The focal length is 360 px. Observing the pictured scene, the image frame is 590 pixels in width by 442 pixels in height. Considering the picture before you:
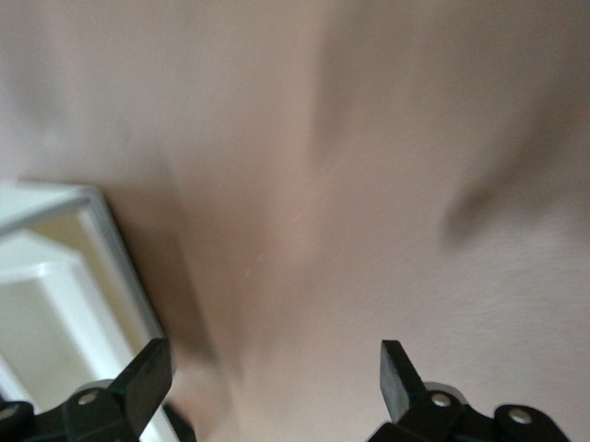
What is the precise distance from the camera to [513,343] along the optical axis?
177mm

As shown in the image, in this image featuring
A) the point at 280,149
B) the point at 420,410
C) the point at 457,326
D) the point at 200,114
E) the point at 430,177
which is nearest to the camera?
the point at 420,410

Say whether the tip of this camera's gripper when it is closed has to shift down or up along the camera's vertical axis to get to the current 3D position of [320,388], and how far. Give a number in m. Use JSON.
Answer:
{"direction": "down", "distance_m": 0.074}

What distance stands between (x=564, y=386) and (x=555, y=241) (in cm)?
7.7

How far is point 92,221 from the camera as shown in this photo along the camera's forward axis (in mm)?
402

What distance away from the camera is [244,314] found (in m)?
0.32

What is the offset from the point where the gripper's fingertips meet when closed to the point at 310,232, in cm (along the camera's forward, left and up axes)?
(6.6, -1.8, 5.7)

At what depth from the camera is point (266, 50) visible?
0.633ft

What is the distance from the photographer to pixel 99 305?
1.396 feet

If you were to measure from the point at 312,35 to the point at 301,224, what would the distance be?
10.9 centimetres

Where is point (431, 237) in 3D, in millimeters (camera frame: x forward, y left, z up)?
(180, -68, -6)

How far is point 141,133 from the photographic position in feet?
0.99

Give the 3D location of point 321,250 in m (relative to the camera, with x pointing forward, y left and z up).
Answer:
(0.231, -0.015, -0.017)

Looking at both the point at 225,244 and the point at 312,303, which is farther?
the point at 225,244

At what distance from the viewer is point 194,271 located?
34.6 centimetres

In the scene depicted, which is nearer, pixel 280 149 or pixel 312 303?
pixel 280 149

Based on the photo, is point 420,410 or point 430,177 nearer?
point 420,410

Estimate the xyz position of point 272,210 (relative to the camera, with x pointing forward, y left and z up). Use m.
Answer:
(0.243, 0.017, 0.010)

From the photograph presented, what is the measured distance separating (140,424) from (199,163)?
0.618 feet

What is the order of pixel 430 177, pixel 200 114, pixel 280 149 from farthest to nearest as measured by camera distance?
pixel 200 114 → pixel 280 149 → pixel 430 177

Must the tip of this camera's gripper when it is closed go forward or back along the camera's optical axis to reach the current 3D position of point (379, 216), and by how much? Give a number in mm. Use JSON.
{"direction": "forward", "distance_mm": 30}

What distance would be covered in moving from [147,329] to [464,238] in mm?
420

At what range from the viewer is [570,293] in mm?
152

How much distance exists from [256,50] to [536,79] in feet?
0.45

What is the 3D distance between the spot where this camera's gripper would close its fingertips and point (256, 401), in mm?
255

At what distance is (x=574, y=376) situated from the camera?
0.17m

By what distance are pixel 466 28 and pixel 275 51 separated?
0.315 feet
